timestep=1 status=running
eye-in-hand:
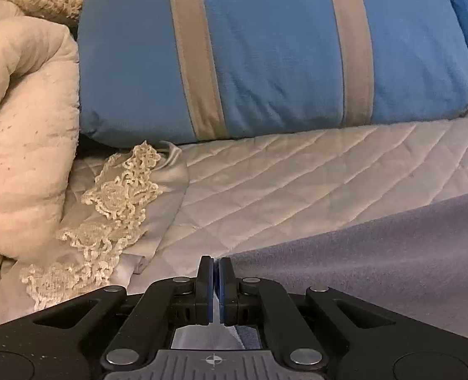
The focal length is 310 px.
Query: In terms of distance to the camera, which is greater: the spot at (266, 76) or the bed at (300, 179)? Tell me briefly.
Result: The spot at (266, 76) is further.
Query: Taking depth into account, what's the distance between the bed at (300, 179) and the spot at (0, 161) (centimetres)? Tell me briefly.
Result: Roughly 32.5 centimetres.
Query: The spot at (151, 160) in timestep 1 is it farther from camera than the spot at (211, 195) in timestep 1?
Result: yes
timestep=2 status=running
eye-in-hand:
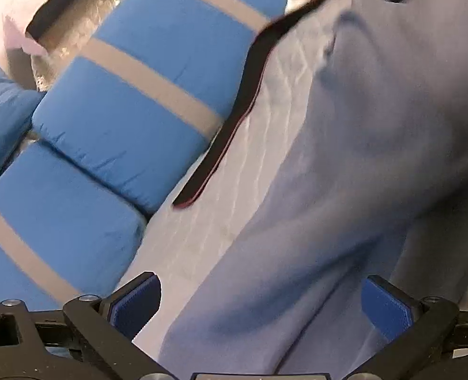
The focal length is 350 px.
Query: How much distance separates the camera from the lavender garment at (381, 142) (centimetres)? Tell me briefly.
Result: I'd estimate 20.7 centimetres.
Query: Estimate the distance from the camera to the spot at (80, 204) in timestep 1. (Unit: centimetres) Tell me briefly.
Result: I'd say 32.2 centimetres.
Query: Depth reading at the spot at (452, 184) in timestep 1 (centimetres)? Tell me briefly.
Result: Somewhere near 24.4 centimetres.
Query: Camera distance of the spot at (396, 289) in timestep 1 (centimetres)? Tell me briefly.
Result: I'd estimate 16.8 centimetres.
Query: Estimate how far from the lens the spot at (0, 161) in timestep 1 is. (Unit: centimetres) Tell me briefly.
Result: I'd estimate 26.4 centimetres.
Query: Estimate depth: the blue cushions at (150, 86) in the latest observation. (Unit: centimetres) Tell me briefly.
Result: Its depth is about 59.7 centimetres.
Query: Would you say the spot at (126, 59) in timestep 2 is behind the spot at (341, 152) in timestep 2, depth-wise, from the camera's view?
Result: yes
